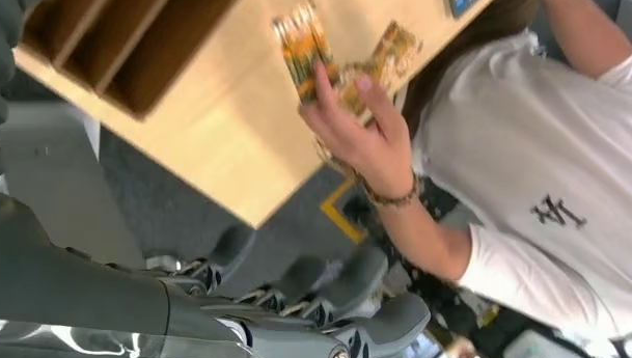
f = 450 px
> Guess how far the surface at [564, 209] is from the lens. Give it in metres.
0.711
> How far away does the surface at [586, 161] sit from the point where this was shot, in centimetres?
70.7
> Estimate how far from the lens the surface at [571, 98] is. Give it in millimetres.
756
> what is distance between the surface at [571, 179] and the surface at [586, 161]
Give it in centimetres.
3.5
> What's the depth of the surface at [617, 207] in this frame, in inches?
26.5
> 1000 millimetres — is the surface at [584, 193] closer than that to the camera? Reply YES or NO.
YES.
